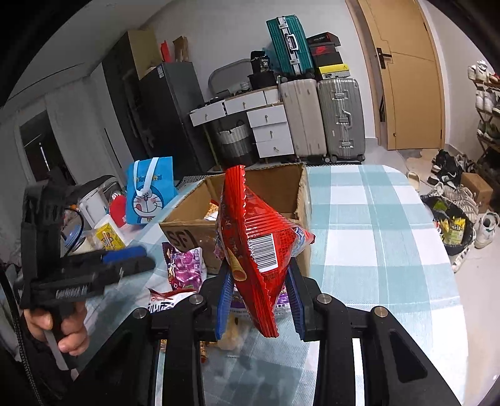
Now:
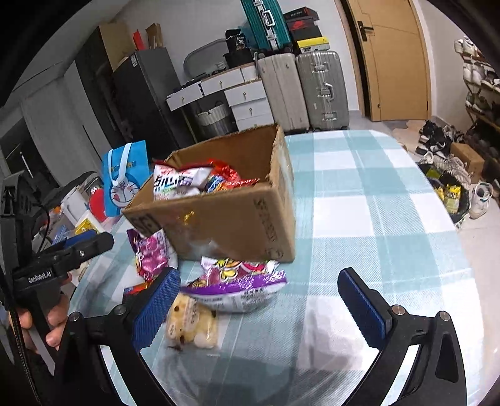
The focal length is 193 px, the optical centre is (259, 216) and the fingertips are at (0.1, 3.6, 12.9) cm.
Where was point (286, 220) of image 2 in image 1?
[306, 249]
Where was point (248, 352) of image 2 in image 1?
[265, 355]
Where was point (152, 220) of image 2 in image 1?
[189, 235]
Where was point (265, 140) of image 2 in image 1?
[292, 177]
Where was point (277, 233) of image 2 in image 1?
[298, 259]
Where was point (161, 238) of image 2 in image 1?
[197, 254]
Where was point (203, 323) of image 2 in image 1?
[228, 329]
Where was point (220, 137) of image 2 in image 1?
[250, 169]
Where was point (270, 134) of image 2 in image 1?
[296, 172]
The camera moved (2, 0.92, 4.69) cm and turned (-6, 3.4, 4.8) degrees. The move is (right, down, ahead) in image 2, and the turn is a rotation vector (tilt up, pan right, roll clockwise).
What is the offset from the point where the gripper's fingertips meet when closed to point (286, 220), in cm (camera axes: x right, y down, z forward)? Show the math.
Match in image 1: (306, 249)
Lens distortion: small
Corrected for the turn = (306, 249) rotated by (6, -3.4, -4.8) degrees = (295, 225)
Shift in x = 295 - 286 = 9 px, too small to triangulate
Estimated depth ≈ 18.8 cm
Right of the camera = (x - centre x) × depth / focal length = (286 - 259) × 18.8 / 193 = 2.6 cm
Down from the camera = (y - centre y) × depth / focal length = (220 - 216) × 18.8 / 193 = 0.4 cm
Offset = (right, down, depth) - fingertips = (2.6, 0.4, 18.8) - (0.1, 3.6, 12.9) = (2.5, -3.2, 5.9) cm
Is that point where the fingertips would close? no
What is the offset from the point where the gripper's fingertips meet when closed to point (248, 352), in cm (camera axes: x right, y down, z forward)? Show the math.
Match in image 1: (265, 355)
Lens distortion: too large to triangulate
Estimated depth ≈ 16.3 cm
Right of the camera ≈ -1.1 cm
Down from the camera ≈ 14.2 cm
Offset = (right, down, depth) - fingertips = (-1.1, 14.2, 16.3) - (0.1, 3.6, 12.9) = (-1.2, 10.6, 3.4) cm
Is that point where the fingertips would close? no
